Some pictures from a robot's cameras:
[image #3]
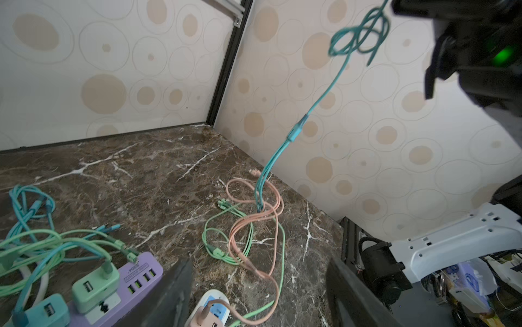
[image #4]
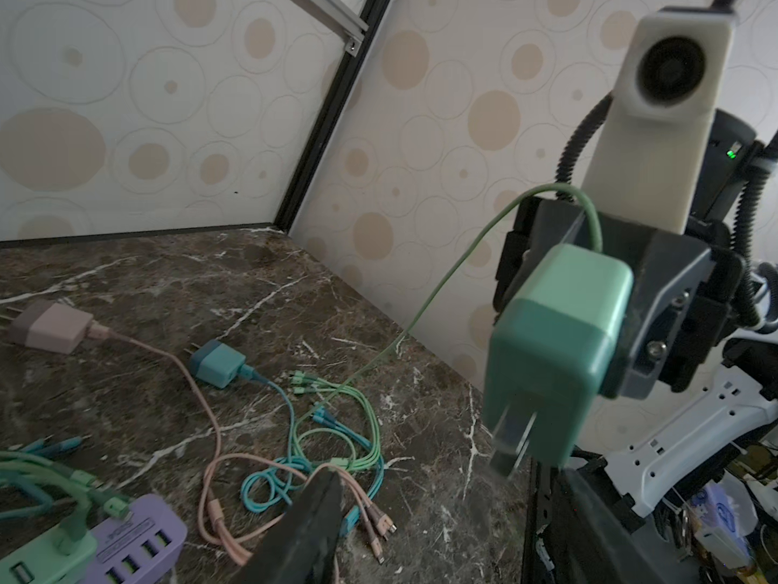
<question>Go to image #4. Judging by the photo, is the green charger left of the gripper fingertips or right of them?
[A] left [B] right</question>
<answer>B</answer>
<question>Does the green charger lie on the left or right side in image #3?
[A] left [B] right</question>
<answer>A</answer>
